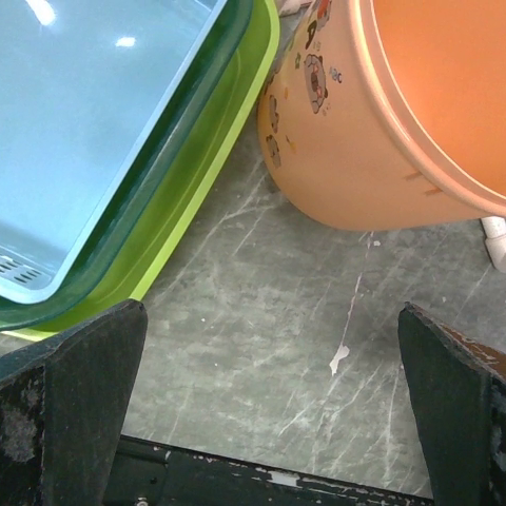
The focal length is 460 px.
Is a leftward sweep from the image centre the one that risks meeting the bucket at (452, 111)?
Options: yes | no
-> no
In a horizontally flipped, selfie-style version of this photo, is the bucket at (452, 111) on the left or right?
Options: left | right
-> left
